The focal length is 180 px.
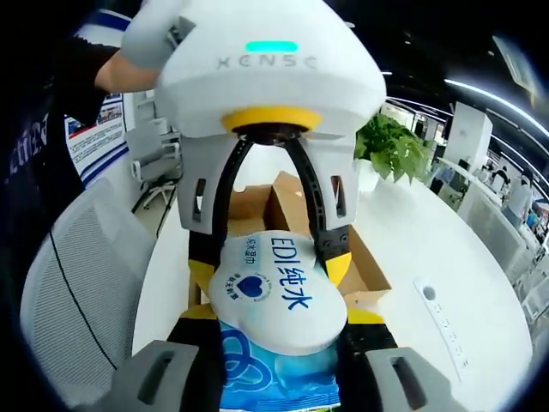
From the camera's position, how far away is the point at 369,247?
0.40 m

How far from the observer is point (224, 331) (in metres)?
0.07

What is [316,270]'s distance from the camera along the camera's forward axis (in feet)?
0.36

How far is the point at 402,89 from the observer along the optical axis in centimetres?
362.7

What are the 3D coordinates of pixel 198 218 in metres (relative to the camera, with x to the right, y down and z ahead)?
(-0.054, -0.002, 0.107)

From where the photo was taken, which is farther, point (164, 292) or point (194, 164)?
point (164, 292)

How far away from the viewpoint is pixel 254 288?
0.299ft

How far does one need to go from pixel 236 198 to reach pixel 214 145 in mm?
330

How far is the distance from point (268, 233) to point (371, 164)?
53.7cm

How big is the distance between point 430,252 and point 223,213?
54.1 centimetres

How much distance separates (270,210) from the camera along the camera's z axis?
0.42m

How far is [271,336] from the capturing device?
0.07 meters

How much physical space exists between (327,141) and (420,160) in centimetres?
57.3

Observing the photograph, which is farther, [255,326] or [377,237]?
[377,237]

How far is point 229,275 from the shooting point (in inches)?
3.98

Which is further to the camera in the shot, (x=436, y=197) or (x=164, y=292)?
(x=436, y=197)

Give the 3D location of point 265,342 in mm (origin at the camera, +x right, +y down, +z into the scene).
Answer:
(-8, 54, 66)
